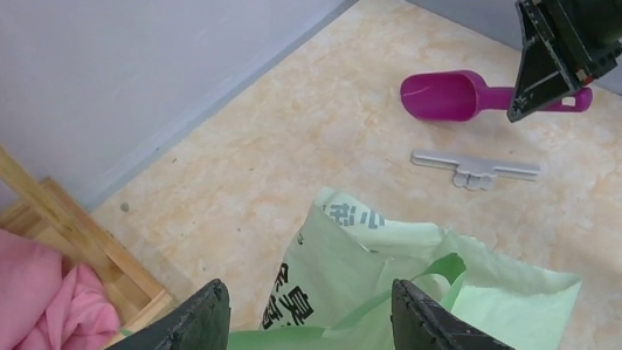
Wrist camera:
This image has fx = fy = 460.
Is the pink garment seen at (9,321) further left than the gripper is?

yes

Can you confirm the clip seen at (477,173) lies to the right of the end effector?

yes

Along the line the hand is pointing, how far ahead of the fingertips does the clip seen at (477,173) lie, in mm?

Something like 315mm.

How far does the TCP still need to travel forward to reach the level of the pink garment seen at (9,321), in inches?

Around 4.7in to go.

